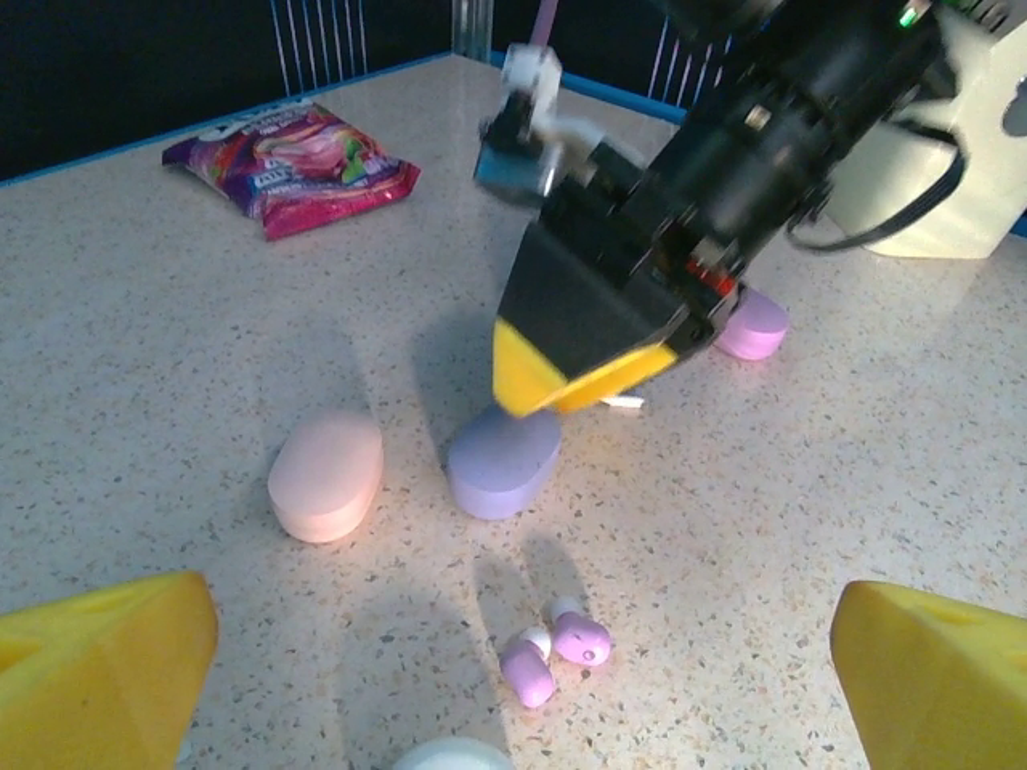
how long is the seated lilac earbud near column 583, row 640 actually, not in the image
~2.7 cm

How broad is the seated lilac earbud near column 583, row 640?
~1.7 cm

